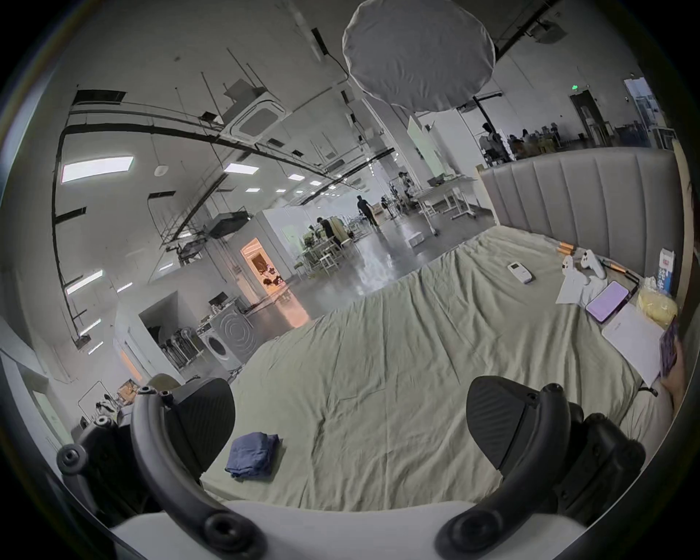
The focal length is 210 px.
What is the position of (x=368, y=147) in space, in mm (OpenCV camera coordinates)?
(668, -4983, 6765)

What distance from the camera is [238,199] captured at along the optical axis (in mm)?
6796

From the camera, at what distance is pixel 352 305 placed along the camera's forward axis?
1261 mm

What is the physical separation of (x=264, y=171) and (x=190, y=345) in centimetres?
665.2

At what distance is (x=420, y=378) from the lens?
0.512 m

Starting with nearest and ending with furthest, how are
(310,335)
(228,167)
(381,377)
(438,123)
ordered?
(381,377), (310,335), (438,123), (228,167)

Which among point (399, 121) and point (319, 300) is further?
point (399, 121)

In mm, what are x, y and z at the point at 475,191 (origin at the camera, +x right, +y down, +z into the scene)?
(2067, -1472, 2821)

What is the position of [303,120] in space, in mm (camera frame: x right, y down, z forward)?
(-1595, -5443, 5579)

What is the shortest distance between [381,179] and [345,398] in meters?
7.596

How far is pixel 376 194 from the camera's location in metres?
7.064

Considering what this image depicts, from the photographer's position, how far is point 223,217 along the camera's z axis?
19.625ft

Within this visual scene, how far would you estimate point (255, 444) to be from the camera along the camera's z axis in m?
0.455

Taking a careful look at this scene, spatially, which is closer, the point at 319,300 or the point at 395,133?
the point at 319,300

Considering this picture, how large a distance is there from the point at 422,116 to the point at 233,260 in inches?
332.81

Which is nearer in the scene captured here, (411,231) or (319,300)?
(319,300)

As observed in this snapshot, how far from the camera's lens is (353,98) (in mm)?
4993

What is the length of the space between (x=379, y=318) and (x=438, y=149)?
404.3 centimetres

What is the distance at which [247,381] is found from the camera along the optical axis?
3.477 feet

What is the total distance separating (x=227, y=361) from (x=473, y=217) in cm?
446.4

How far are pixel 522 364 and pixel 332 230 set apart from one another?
6.791 metres

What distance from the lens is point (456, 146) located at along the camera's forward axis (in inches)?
99.69

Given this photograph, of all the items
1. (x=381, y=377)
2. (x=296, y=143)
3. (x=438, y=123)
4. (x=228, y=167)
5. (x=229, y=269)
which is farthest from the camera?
(x=229, y=269)
